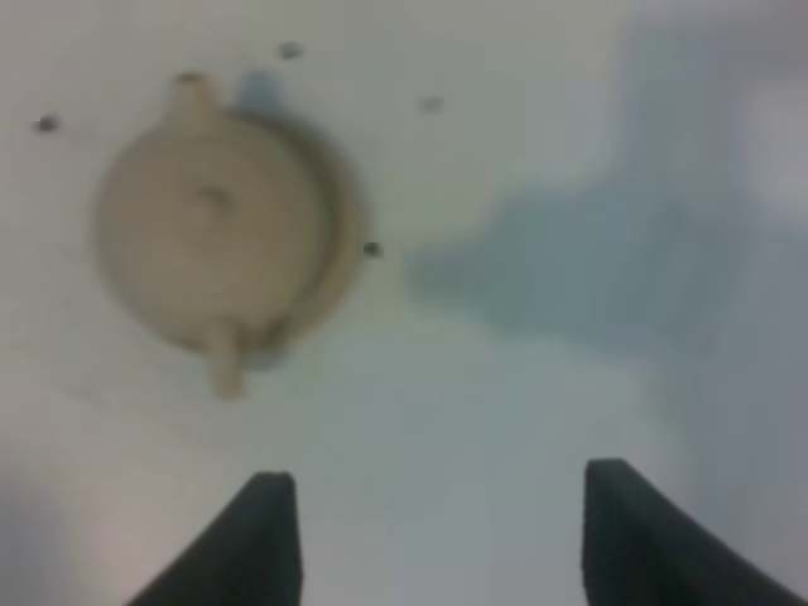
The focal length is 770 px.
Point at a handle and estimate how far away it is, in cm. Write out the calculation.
Position in the image: (220, 333)
Endpoints: (209, 361), (240, 358)
Size in pixels = sqrt((240 - 209)**2 + (361 - 358)**2) = 31 px
Physical size ~ 1.1 cm
Distance = focal length * physical size / size in pixels = 770 * 1.1 / 31 = 27.3 cm
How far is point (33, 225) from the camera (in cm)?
32.9
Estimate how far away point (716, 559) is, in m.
0.09
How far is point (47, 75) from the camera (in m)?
0.34
